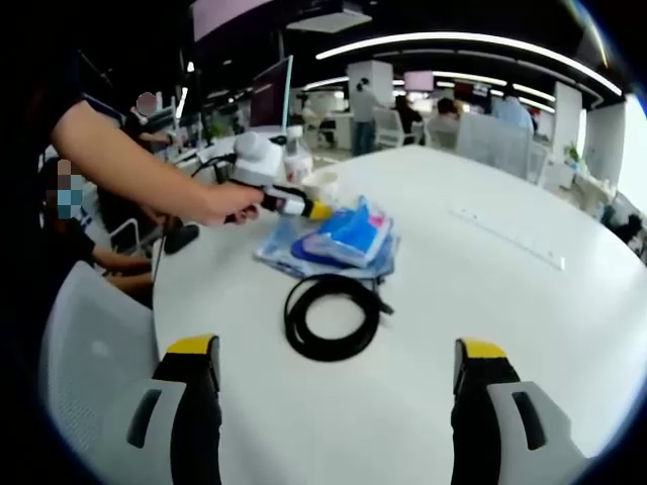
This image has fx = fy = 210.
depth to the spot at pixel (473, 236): 33.2 centimeters.
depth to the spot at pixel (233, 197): 26.9 centimeters.
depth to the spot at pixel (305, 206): 33.5 centimeters.
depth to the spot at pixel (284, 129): 52.6 centimeters.
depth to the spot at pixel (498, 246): 30.4 centimeters.
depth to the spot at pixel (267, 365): 19.1 centimeters.
